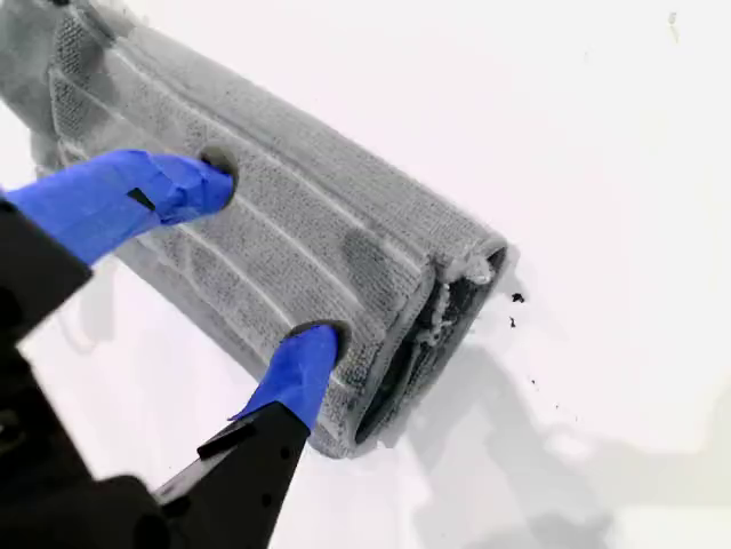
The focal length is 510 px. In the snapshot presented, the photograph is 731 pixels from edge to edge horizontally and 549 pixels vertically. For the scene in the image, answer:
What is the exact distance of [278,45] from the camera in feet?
0.633

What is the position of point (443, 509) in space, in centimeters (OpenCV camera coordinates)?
(2.5, 8.0, 17.6)

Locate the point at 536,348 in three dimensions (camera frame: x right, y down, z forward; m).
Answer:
(0.049, 0.022, 0.153)

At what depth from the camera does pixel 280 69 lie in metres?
0.193

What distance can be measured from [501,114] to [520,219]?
31mm

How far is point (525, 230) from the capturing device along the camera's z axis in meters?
0.151

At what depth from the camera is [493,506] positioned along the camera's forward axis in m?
0.166

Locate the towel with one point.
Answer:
[343,195]

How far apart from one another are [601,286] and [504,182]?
0.132 ft

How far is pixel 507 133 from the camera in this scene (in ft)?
0.498

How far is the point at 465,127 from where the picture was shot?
159mm

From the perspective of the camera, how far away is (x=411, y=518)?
0.603 feet

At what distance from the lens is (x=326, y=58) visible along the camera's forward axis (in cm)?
18.2
